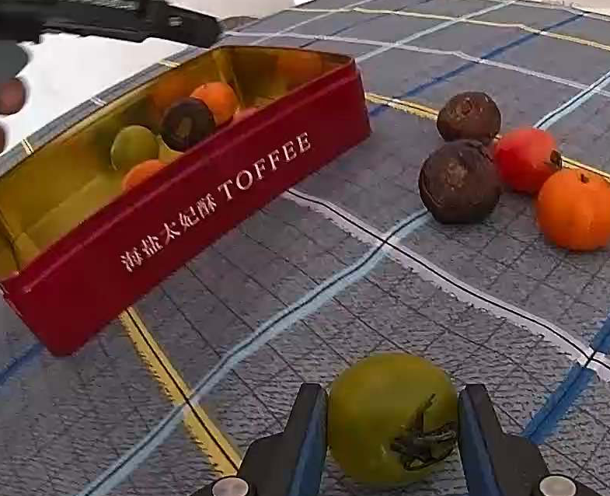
Range to the surface at (14, 192)? Give it in inches. Format: JSON
Answer: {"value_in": 12.5}
Measured from the camera, is the surface at (296, 410) farther than the surface at (273, 17)? Format: JSON
Answer: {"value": false}
For this photo, is the surface at (81, 466) or the surface at (352, 423) closer to the camera? Format: JSON
Answer: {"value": "surface at (352, 423)"}
Work out how far the surface at (510, 20) is from the camera's viewpoint. Give it in inches. Format: JSON
Answer: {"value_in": 17.4}
Work out how far the surface at (76, 365) is from the camera's viewpoint. Give it in inches. Format: JSON
Answer: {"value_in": 8.1}
